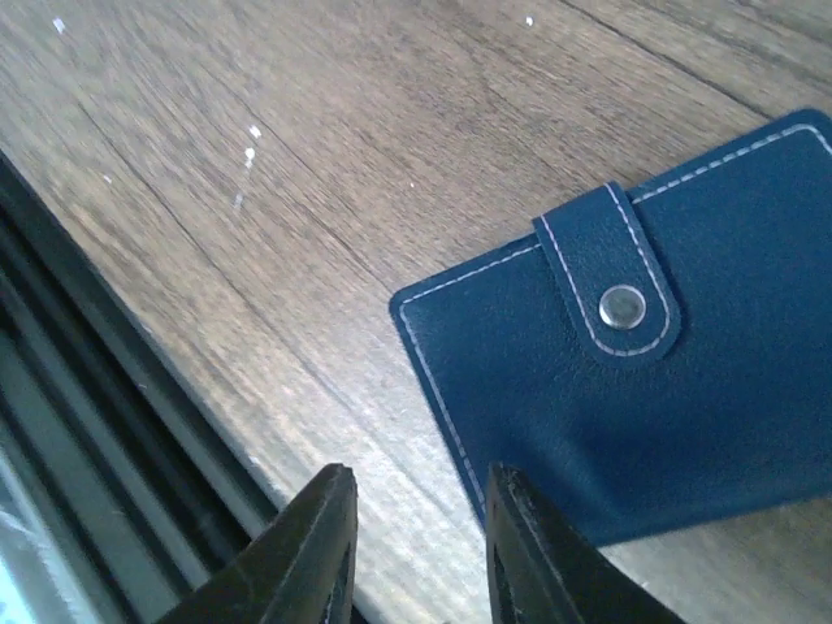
> State the lateral offset of the blue card holder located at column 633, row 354 with respect to the gripper tips.
a: right by 46 millimeters
b: left by 46 millimeters
a
> What is the projected distance from the fingertips to the blue card holder along the approach direction?
a: 25 millimeters
b: 46 millimeters
a
